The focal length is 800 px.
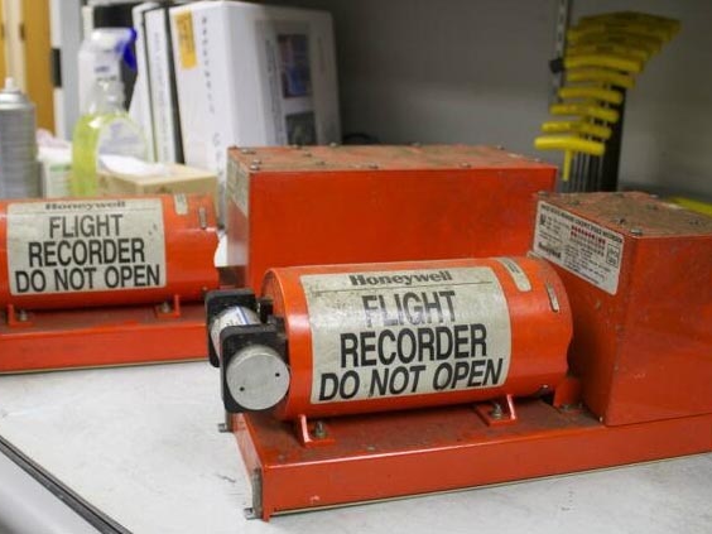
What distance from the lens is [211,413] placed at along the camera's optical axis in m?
0.77

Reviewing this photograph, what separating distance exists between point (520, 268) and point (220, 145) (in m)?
0.85

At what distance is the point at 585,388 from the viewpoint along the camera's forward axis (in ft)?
2.36

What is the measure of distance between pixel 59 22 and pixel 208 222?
117 centimetres

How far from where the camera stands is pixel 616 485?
2.21 ft

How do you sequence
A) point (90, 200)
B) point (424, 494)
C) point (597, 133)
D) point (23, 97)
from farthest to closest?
point (23, 97) > point (597, 133) > point (90, 200) > point (424, 494)

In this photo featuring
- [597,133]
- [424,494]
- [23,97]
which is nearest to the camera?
[424,494]

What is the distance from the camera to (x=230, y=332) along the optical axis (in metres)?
0.59

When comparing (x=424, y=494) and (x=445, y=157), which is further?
(x=445, y=157)

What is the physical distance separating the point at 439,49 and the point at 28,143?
82 centimetres

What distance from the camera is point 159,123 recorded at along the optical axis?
5.20 feet

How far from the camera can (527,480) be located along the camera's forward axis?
67 centimetres

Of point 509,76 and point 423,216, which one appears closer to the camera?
point 423,216

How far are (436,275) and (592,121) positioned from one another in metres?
0.60

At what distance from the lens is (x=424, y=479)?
2.11 ft

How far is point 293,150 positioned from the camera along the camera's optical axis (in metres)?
1.04

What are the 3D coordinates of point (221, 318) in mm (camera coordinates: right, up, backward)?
(-110, -42, -652)

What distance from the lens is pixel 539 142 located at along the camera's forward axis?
45.5 inches

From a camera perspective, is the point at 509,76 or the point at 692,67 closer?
the point at 692,67

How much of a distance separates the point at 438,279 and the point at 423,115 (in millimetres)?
1099

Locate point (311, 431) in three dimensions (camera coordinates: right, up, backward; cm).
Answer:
(-4, -13, -65)

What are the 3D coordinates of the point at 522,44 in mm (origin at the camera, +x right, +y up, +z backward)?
(307, 410, -1474)

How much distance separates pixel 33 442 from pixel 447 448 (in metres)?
0.36
